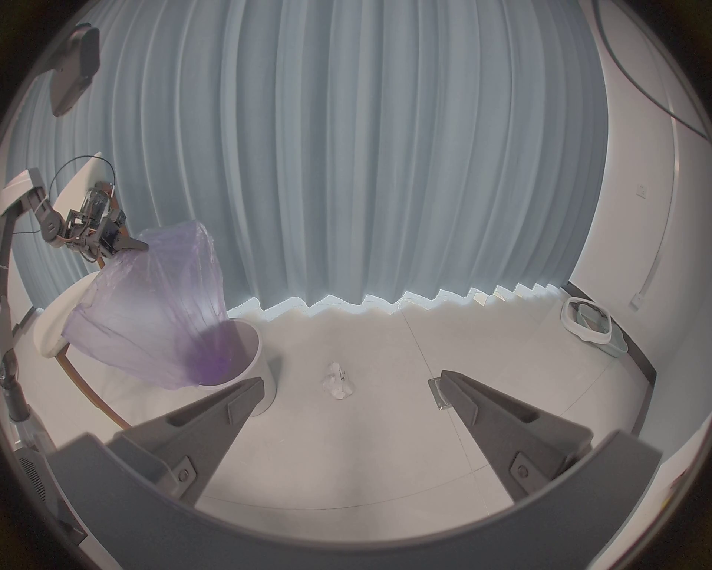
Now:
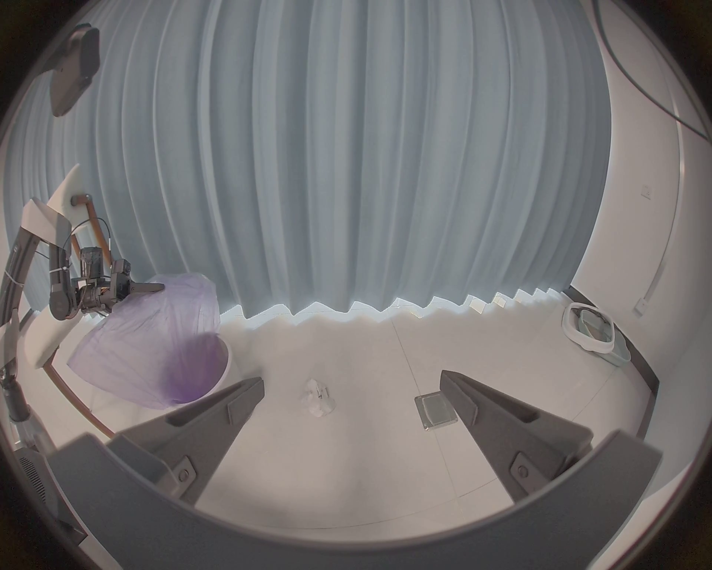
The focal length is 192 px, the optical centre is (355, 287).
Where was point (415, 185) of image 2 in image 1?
[425, 186]
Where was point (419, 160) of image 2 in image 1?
[429, 163]
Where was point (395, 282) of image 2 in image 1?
[405, 276]
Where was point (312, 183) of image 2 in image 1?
[331, 182]
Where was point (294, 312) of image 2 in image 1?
[309, 304]
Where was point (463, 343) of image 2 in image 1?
[469, 332]
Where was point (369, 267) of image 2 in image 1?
[381, 261]
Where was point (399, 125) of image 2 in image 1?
[413, 132]
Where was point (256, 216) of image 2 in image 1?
[277, 212]
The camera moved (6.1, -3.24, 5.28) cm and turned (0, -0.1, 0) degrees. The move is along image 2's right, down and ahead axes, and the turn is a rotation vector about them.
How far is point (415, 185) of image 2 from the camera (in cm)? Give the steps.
Match in image 1: (425, 186)
Lens distortion: too large to triangulate
Depth ≈ 62.1 cm
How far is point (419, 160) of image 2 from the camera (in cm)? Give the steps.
Match in image 1: (429, 163)
Lens distortion: too large to triangulate
Depth ≈ 57.3 cm
